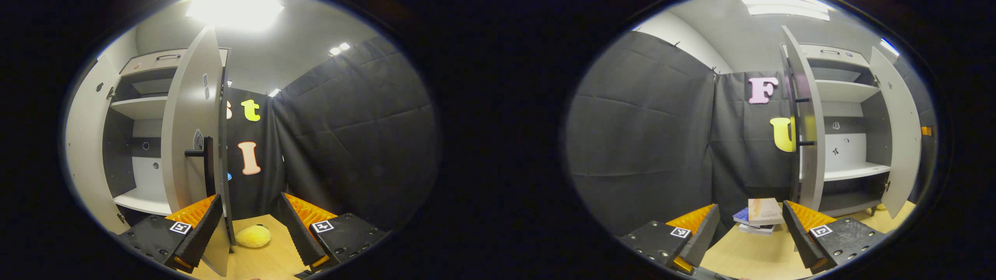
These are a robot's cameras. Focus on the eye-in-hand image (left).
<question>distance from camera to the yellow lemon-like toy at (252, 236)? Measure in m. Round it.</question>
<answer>about 0.43 m</answer>
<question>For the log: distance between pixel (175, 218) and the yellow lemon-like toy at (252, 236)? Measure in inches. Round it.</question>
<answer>about 22 in</answer>
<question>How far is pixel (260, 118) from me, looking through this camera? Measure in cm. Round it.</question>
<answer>about 111 cm</answer>
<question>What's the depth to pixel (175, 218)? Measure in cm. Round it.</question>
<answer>about 8 cm</answer>
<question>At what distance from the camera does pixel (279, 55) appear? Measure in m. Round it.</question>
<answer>about 1.48 m</answer>
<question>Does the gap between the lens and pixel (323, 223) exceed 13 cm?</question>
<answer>no</answer>
